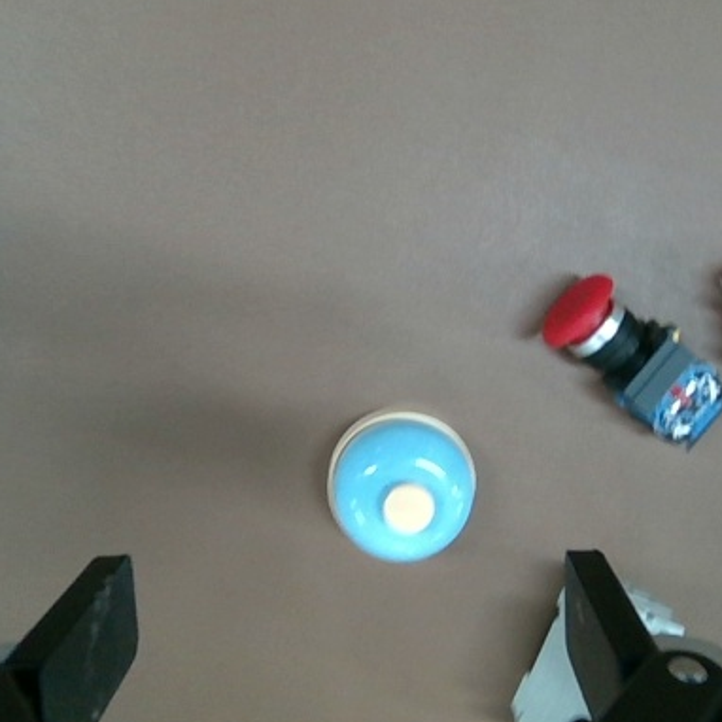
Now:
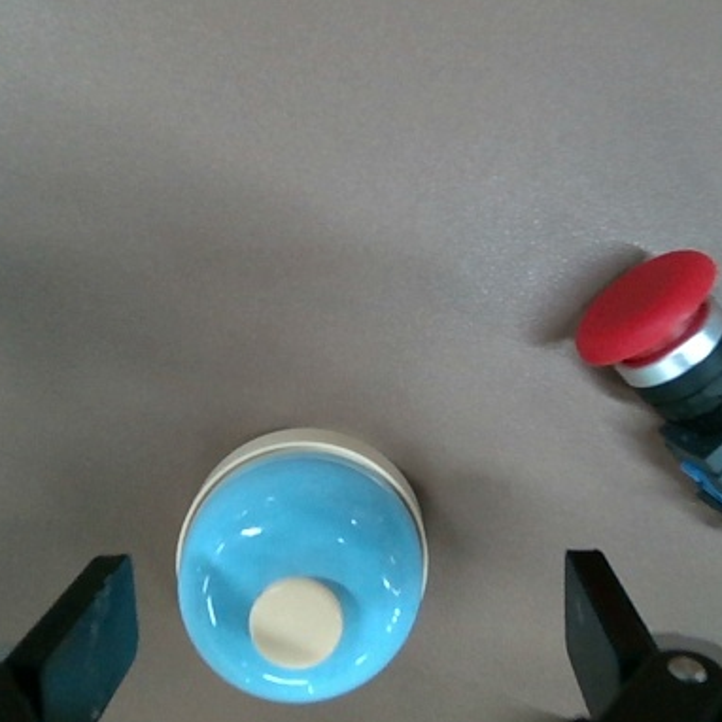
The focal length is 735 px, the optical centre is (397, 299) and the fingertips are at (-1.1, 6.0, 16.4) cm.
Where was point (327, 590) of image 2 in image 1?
[424, 492]
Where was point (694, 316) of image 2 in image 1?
[605, 311]
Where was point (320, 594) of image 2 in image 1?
[420, 494]
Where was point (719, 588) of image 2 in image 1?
[648, 469]
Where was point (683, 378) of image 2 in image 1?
[604, 348]
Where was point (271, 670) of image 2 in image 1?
[395, 535]
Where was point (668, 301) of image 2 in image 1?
[590, 305]
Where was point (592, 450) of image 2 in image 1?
[562, 397]
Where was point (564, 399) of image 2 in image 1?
[541, 369]
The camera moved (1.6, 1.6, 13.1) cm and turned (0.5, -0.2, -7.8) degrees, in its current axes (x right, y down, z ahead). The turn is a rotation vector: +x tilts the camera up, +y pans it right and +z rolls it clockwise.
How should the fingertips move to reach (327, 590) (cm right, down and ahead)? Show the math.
Match in image 1: (424, 492)
Lens distortion: small
Corrected for the turn = (424, 492) rotated by (-0.5, 0.2, 7.8) degrees = (400, 501)
Parallax in y = 501 − 590 = -89 px
Pixels from centre = 501 − 299 = 202 px
Depth = (focal length × move down − pixels from centre × move ahead) / parallax = (735 × 1.6 − 202 × 13.1) / (-89) = (1176 − 2646.2) / (-89) = -1470.2 / (-89) = 16.5 cm
Right of the camera = (x − centre x) × depth / focal length = (327 − 397) × 16.5 / 735 = -1.6 cm
Down from the camera = (y − centre y) × depth / focal length = (590 − 299) × 16.5 / 735 = 6.5 cm
Offset = (right, down, depth) − fingertips = (-1.6, 6.5, 16.5) − (-1.1, 6.0, 16.4) = (-0.5, 0.5, 0.1) cm
Is that point where the fingertips would close? yes
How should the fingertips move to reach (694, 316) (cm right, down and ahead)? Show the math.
Match in image 1: (605, 311)
Lens distortion: small
Corrected for the turn = (605, 311) rotated by (-0.5, 0.2, 7.8) degrees = (604, 346)
Parallax in x = 604 − 694 = -90 px
Pixels from centre = 604 − 397 = 207 px
Depth = (focal length × move right − pixels from centre × move ahead) / parallax = (735 × 1.6 − 207 × 13.1) / (-90) = (1176 − 2711.7) / (-90) = -1535.7 / (-90) = 17.1 cm
Right of the camera = (x − centre x) × depth / focal length = (694 − 397) × 17.1 / 735 = 6.9 cm
Down from the camera = (y − centre y) × depth / focal length = (316 − 299) × 17.1 / 735 = 0.4 cm
Offset = (right, down, depth) − fingertips = (6.9, 0.4, 17.1) − (-1.1, 6.0, 16.4) = (8.0, -5.6, 0.7) cm
Is that point where the fingertips would close? no
